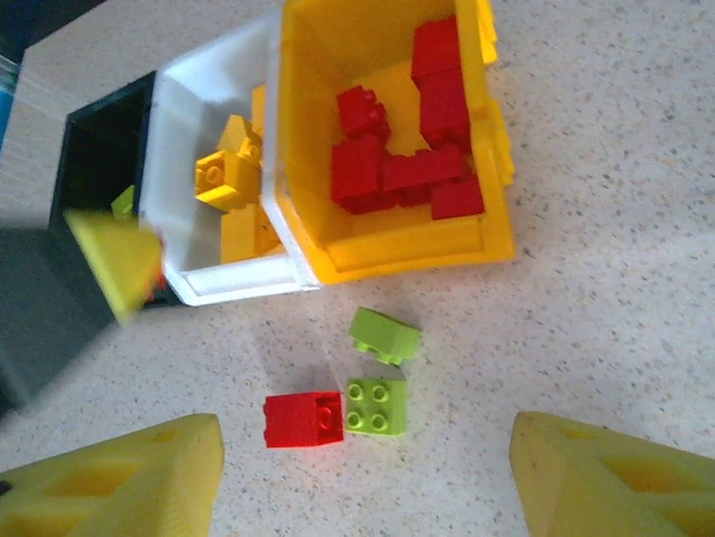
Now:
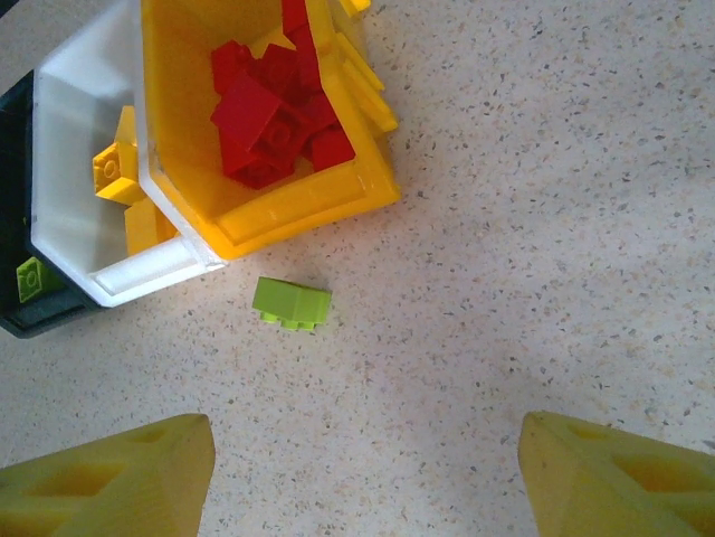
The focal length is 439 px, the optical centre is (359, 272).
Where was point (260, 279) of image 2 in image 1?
[360, 308]
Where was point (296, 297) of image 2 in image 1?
[397, 333]
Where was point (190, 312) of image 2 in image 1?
[268, 322]
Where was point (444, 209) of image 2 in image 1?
[549, 271]
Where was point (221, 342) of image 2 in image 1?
[298, 358]
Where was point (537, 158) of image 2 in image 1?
[654, 239]
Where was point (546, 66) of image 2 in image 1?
[674, 151]
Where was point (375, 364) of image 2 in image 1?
[460, 407]
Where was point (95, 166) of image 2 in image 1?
[198, 169]
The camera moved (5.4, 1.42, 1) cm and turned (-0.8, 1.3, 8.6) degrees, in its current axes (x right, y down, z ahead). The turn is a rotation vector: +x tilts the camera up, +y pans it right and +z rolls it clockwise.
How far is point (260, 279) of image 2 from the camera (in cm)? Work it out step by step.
In image 1: (360, 308)
Lens distortion: small
Without the rotation = (360, 308) rotated by (0.8, -1.3, -8.6) degrees = (355, 302)
Parallax in x = 355 − 260 = 95 px
Pixels from centre = 355 − 359 = -4 px
Depth = (focal length × move right − pixels from centre × move ahead) / parallax = (439 × 5.4 − (-4) × 1) / 95 = (2370.6 − (-4)) / 95 = 2374.6 / 95 = 25.0 cm
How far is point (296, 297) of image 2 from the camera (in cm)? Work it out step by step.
In image 1: (397, 333)
Lens distortion: small
Without the rotation = (397, 333) rotated by (0.8, -1.3, -8.6) degrees = (395, 321)
Parallax in x = 395 − 296 = 99 px
Pixels from centre = 395 − 359 = 36 px
Depth = (focal length × move right − pixels from centre × move ahead) / parallax = (439 × 5.4 − 36 × 1) / 99 = (2370.6 − 36) / 99 = 2334.6 / 99 = 23.6 cm
